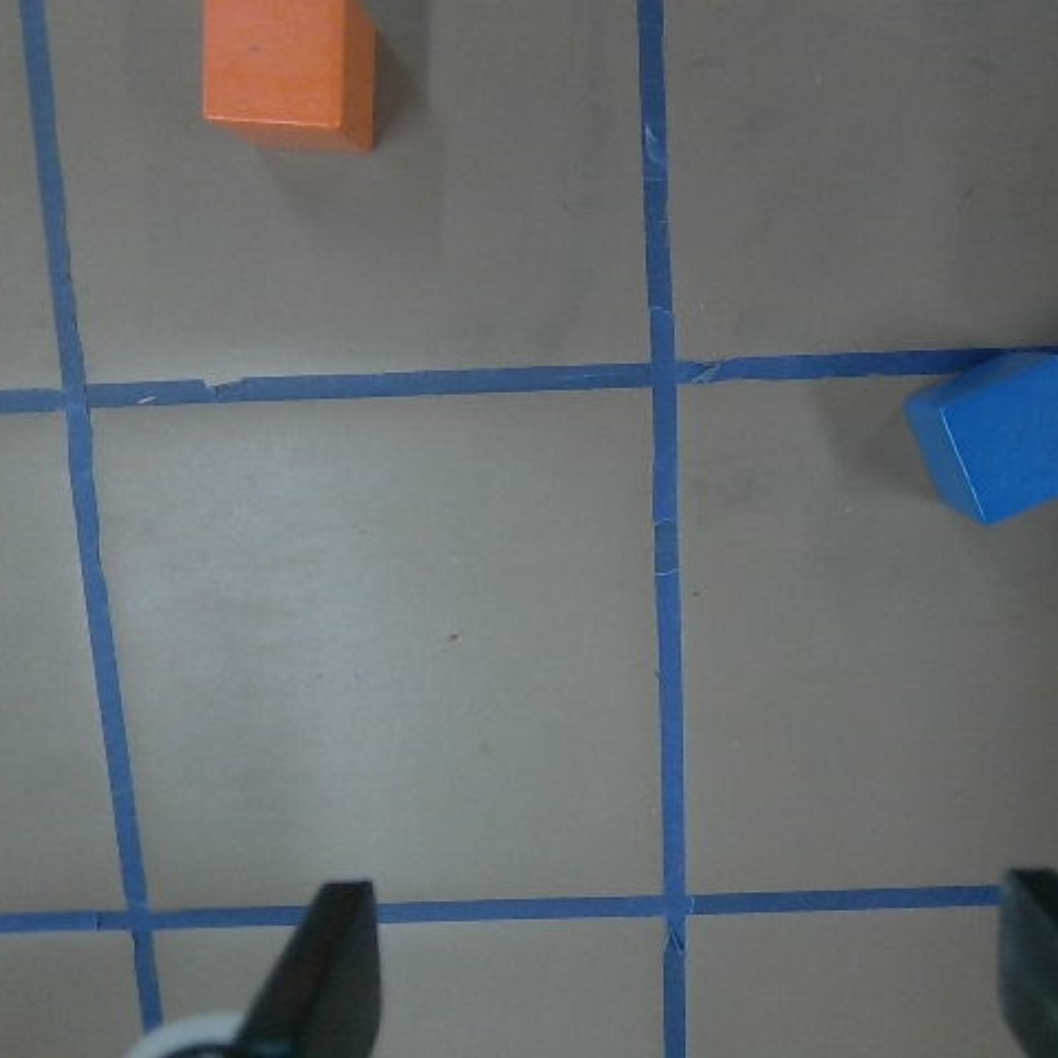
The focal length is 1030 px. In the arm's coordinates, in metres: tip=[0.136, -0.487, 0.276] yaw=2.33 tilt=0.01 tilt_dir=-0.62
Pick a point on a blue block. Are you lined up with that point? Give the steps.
Blue block: pixel (1006, 439)
Spot straight below the gripper: (643, 589)
Gap right in the image ≈ 0.132 m
Gap up in the image ≈ 0.062 m
Image right, in the arm's axes = (cos(yaw), sin(yaw)) = (cos(2.33), sin(2.33)) = (-0.688, 0.725)
Image up, in the arm's axes = (-sin(yaw), cos(yaw)) = (-0.725, -0.688)
Move = gap right * image right + gap up * image up = 0.132 * (-0.688, 0.725) + 0.062 * (-0.725, -0.688) = (-0.136, 0.053) m
Target = tip + move = (0.136, -0.487) + (-0.136, 0.053) = (0.000, -0.434) m
Length of the move = sqrt((-0.136)^2 + 0.053^2) = 0.146 m
Lined up (within 0.02 m)? 0.146 >= 0.02, so no
